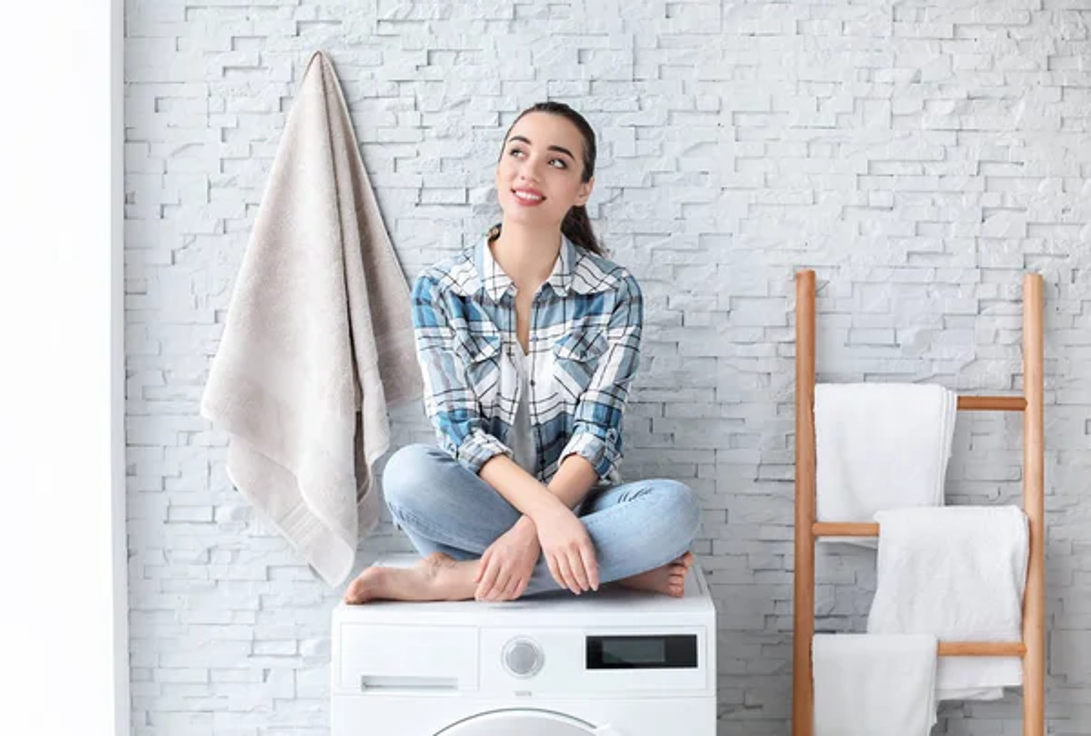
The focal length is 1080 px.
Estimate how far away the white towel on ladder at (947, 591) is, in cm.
165.4
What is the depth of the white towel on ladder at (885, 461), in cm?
168.4
